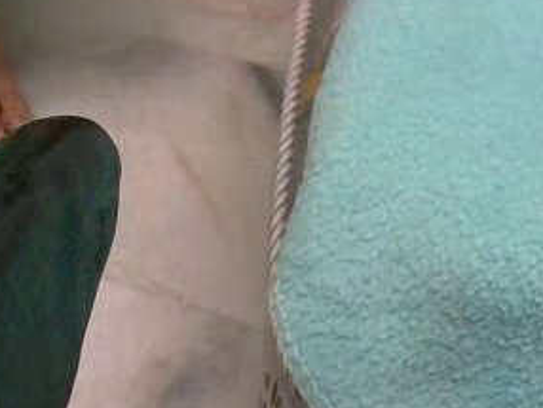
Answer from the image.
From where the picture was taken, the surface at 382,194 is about 190 mm away.
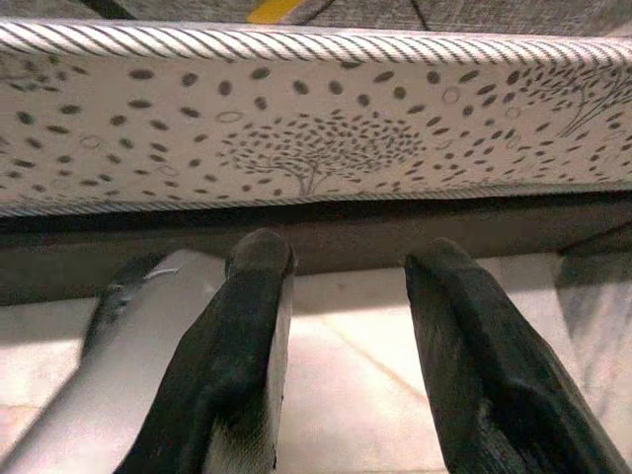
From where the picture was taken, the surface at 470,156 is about 259 mm away.
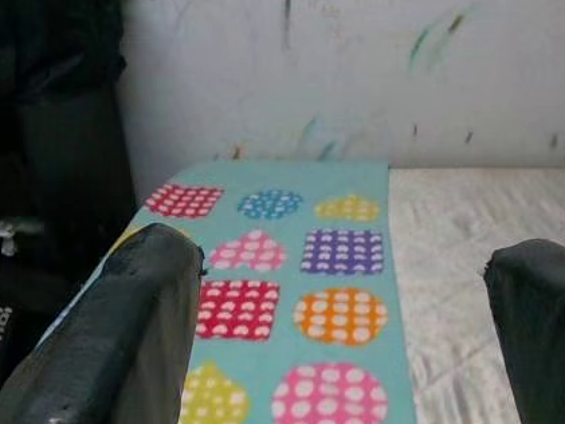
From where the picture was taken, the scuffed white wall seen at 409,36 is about 1160 mm away.
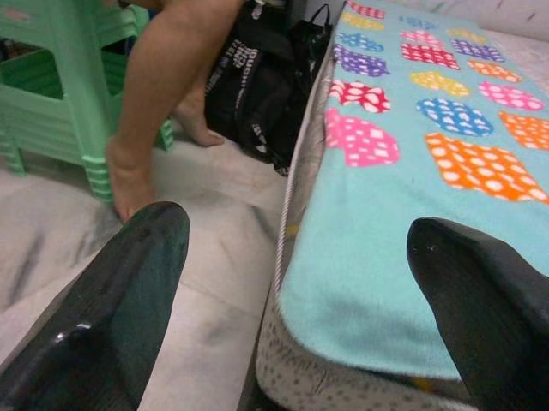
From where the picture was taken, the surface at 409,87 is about 674 mm away.
